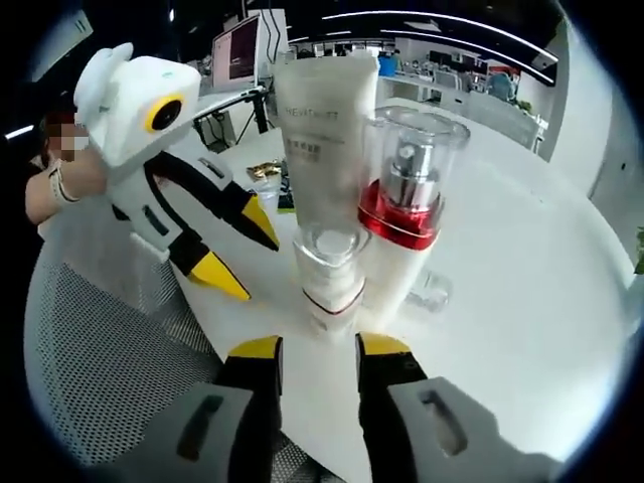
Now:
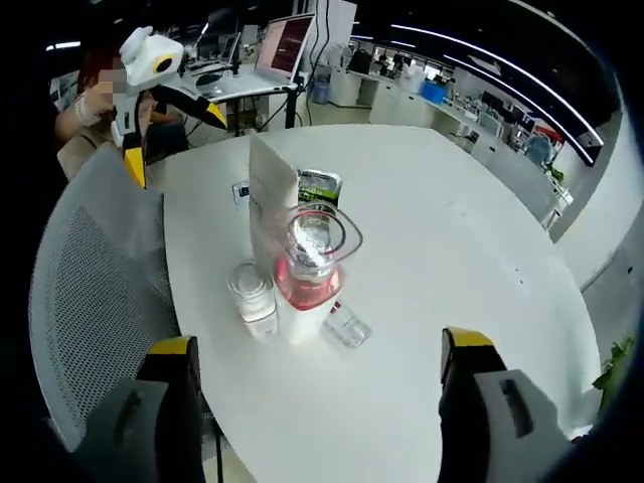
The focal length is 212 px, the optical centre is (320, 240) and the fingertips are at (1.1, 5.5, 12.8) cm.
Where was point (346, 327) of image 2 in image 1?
[427, 289]
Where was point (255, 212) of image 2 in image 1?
[304, 160]
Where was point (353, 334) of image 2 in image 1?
[437, 294]
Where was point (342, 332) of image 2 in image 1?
[426, 295]
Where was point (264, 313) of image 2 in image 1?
[355, 291]
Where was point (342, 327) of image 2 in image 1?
[424, 290]
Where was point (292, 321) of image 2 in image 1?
[384, 293]
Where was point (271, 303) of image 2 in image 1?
[360, 274]
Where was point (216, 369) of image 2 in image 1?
[292, 400]
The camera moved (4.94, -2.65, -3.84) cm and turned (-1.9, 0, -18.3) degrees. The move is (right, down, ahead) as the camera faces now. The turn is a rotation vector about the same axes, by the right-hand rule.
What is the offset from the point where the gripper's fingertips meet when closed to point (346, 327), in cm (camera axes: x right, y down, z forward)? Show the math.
Match in image 1: (427, 289)
Lens distortion: too large to triangulate
Estimated depth ≈ 20.8 cm
Right of the camera ≈ 2.8 cm
Down from the camera ≈ 9.1 cm
Offset = (right, down, depth) - fingertips = (2.8, 9.1, 20.8) - (1.1, 5.5, 12.8) = (1.7, 3.6, 8.0) cm
Would closing now pinch that exact spot? no
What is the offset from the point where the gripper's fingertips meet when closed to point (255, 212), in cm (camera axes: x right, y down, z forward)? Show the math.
Match in image 1: (304, 160)
Lens distortion: small
With the camera's turn undone = (304, 160) rotated by (1.9, 0, 18.3) degrees = (331, 151)
Disparity in x = 331 - 255 = 76 px
Pixels from centre = 331 - 320 = 11 px
Depth = (focal length * move right - pixels from centre * move ahead) / disparity = (212 * 4.94 - 11 * (-3.84)) / 76 = (1047.28 - (-42.24)) / 76 = 1089.52 / 76 = 14.3 cm
Right of the camera ≈ -4.6 cm
Down from the camera ≈ -2.0 cm
Offset = (right, down, depth) - fingertips = (-4.6, -2.0, 14.3) - (1.1, 5.5, 12.8) = (-5.7, -7.5, 1.5) cm
Would closing now pinch that exact spot? no
